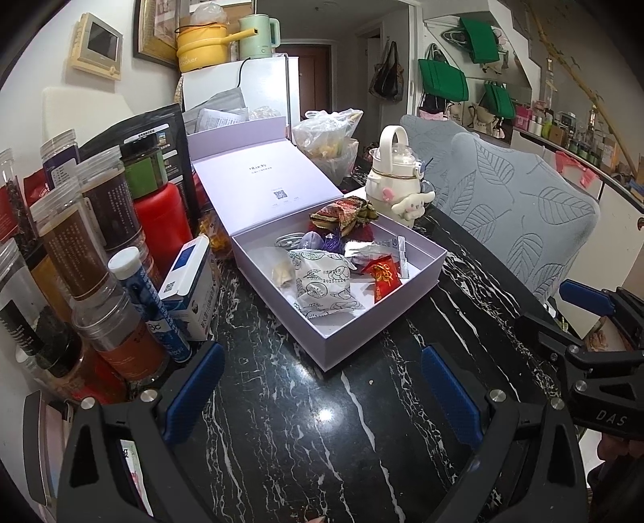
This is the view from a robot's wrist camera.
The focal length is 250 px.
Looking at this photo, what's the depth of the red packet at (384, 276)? 0.302 meters.
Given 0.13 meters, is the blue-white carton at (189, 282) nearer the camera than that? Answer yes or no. No.
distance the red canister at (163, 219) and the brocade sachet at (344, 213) 0.246 meters.
